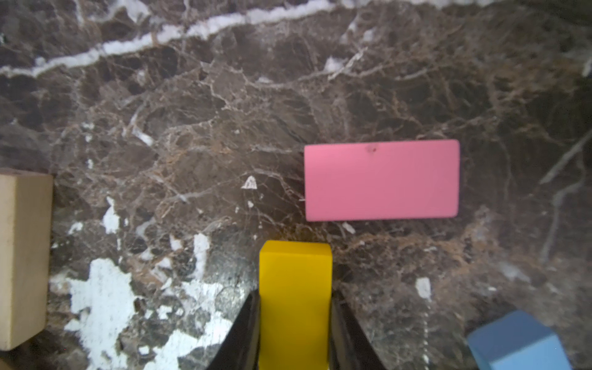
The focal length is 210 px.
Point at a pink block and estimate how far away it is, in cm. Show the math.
Location: (393, 179)
Edges: (305, 182), (459, 178)
Size in the image = sqrt((459 - 305)^2 + (182 - 178)^2) = 154 px
Actual size ≈ 6.0 cm
Depth = focal length * actual size / size in the image = 210 * 6.0 / 154 = 8.2 cm
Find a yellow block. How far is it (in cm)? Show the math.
Location: (294, 265)
Edges: (261, 305), (329, 306)
Size in the image = sqrt((329 - 261)^2 + (306 - 305)^2) = 68 px
Actual size ≈ 2.7 cm
Depth = focal length * actual size / size in the image = 210 * 2.7 / 68 = 8.3 cm
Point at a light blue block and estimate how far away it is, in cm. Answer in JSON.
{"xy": [515, 343], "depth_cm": 8.8}
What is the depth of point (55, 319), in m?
0.11
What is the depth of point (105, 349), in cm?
10.7
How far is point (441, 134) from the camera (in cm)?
9.5
